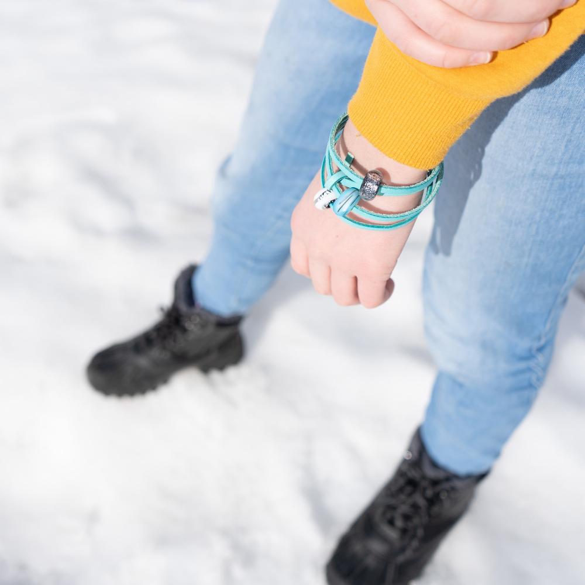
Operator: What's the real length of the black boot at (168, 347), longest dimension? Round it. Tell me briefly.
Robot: About 0.3 m.
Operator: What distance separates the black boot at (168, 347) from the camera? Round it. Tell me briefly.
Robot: Estimated at 1.5 m.
